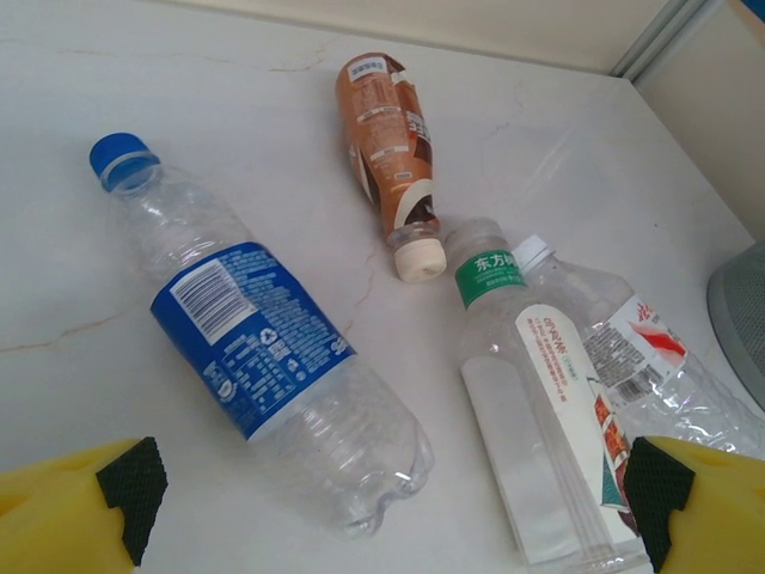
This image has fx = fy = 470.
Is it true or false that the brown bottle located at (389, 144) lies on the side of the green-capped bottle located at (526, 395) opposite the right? True.
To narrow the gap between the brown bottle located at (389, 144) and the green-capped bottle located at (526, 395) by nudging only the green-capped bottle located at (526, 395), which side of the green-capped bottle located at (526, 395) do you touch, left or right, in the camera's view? Right.
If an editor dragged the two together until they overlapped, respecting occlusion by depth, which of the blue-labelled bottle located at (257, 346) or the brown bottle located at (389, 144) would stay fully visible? The blue-labelled bottle.
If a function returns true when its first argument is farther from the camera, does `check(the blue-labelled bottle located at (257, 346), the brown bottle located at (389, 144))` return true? No.
